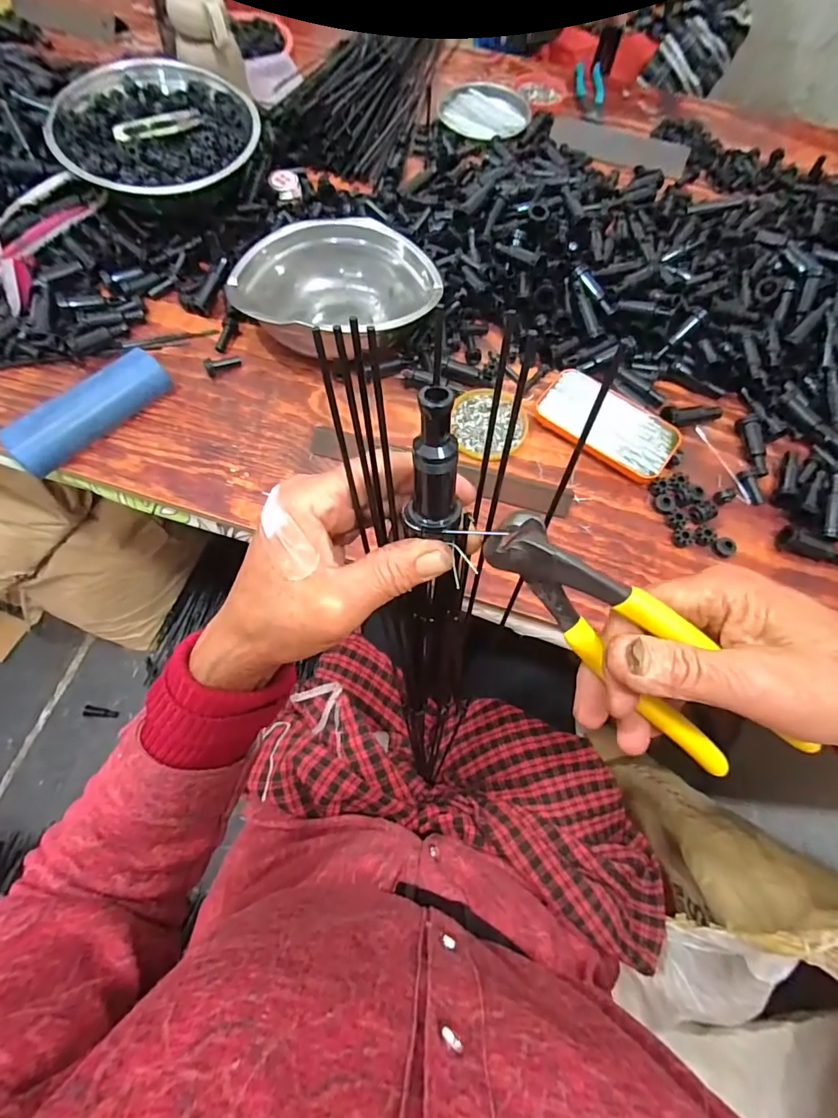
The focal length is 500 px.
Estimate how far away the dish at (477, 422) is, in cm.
53.0
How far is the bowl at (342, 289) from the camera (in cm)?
55.3
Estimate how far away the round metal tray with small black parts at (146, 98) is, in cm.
58.2
